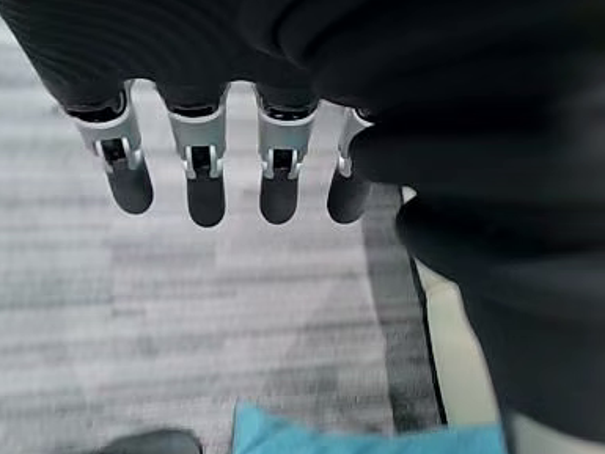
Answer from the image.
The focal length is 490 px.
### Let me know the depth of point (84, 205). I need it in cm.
59.0 centimeters.

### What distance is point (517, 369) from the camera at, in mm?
68 millimeters.

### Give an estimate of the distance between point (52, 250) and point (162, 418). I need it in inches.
9.3 inches.

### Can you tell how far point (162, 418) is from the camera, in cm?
52.1 centimeters.

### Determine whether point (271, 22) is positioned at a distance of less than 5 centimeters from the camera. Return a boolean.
False

